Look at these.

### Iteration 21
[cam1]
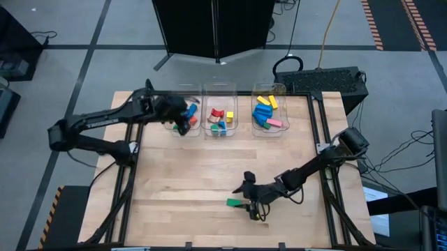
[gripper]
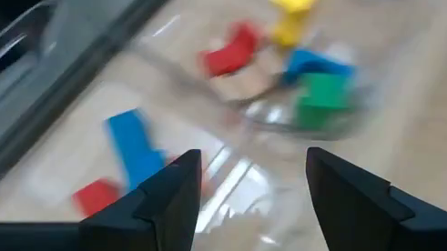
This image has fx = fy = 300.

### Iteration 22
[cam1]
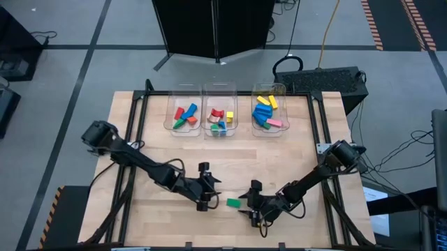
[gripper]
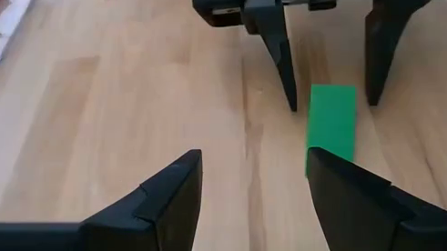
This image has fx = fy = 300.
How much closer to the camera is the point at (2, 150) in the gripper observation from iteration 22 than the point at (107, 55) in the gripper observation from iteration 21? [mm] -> 73 mm
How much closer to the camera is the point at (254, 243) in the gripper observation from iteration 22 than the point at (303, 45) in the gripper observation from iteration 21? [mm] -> 134 mm
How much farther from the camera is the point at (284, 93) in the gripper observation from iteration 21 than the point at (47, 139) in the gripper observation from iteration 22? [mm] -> 55 mm
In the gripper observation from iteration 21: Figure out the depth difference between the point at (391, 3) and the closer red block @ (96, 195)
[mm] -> 80 mm
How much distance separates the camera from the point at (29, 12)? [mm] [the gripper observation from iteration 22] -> 351 mm
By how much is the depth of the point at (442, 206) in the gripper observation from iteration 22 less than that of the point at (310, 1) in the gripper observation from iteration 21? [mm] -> 79 mm
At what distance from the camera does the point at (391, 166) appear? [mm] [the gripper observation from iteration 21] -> 275 mm
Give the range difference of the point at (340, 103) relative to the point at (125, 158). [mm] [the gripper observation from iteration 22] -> -32 mm
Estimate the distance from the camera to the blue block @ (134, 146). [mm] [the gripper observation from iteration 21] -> 276 mm
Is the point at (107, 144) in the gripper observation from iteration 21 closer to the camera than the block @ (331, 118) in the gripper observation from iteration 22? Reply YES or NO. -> NO
